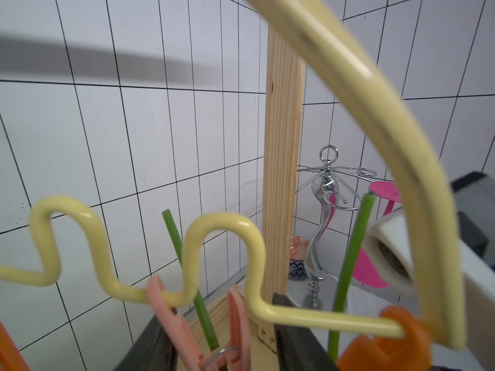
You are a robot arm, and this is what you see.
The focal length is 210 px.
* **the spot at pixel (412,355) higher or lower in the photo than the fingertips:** lower
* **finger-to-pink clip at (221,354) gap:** 0.8 inches
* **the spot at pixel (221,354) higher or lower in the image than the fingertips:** lower
